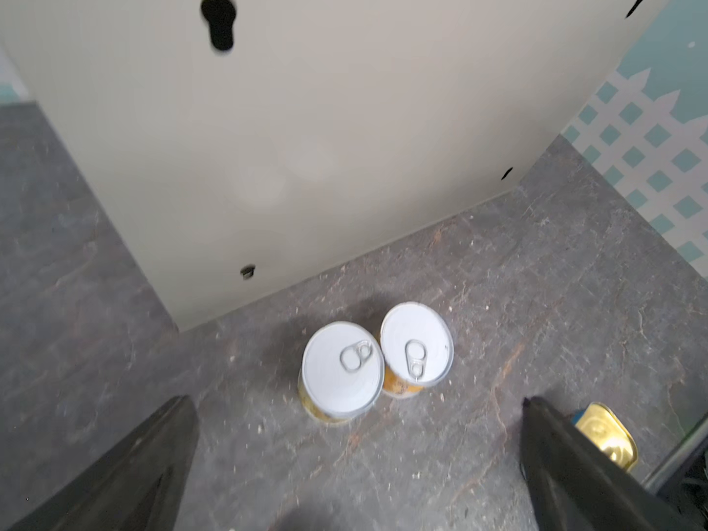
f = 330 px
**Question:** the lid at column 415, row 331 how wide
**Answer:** ~7.5 cm.

